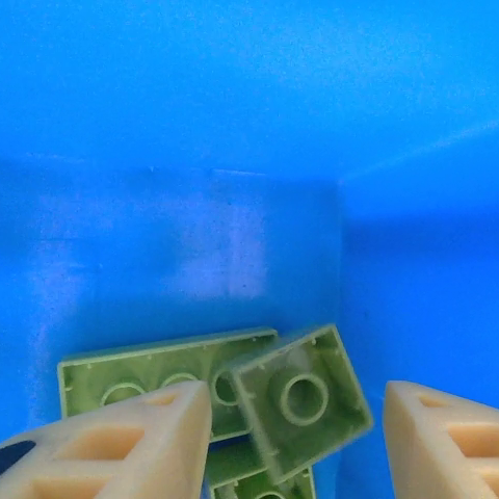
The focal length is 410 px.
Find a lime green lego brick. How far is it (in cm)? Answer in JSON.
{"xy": [303, 404], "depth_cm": 12.1}
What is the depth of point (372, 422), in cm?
11.8
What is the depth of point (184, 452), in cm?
7.4
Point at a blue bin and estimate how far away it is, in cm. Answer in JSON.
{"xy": [391, 171], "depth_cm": 12.4}
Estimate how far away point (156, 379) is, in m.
0.117
